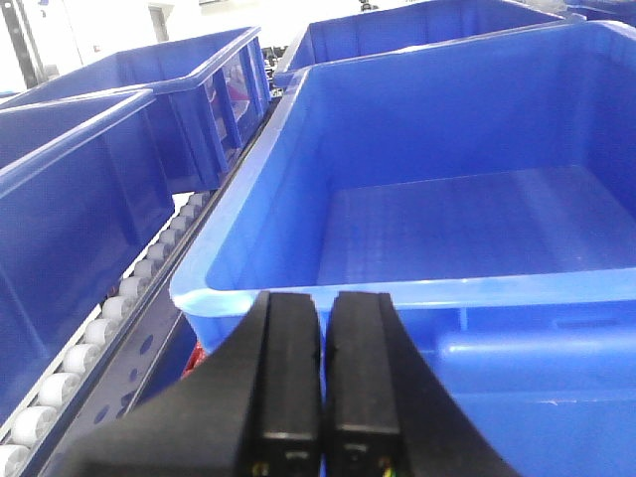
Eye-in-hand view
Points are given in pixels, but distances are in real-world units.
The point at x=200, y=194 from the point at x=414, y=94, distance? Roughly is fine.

33cm

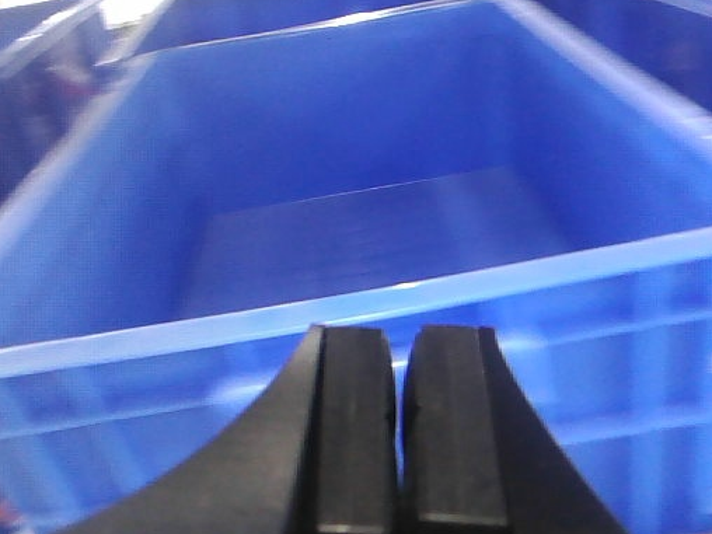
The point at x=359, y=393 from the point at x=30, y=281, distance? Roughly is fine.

28cm

